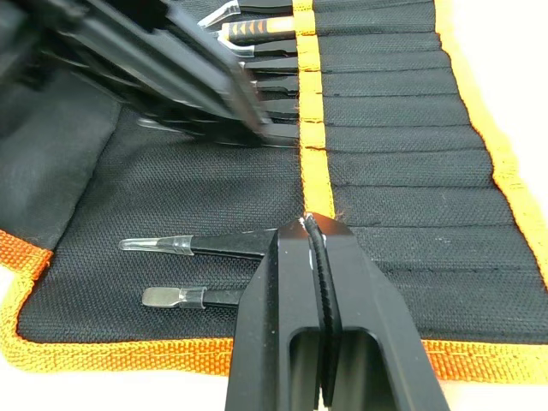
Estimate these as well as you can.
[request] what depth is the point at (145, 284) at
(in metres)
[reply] It's about 0.110 metres away.
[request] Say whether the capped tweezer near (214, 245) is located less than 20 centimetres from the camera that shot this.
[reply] yes
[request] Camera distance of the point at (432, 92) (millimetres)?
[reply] Its depth is about 142 millimetres.
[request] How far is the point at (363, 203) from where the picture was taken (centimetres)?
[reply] The depth is 11.4 centimetres.
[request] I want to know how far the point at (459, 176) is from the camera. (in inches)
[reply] Roughly 4.6 inches from the viewpoint.
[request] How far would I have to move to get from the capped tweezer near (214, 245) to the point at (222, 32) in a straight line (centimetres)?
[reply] It comes to 12.0 centimetres.
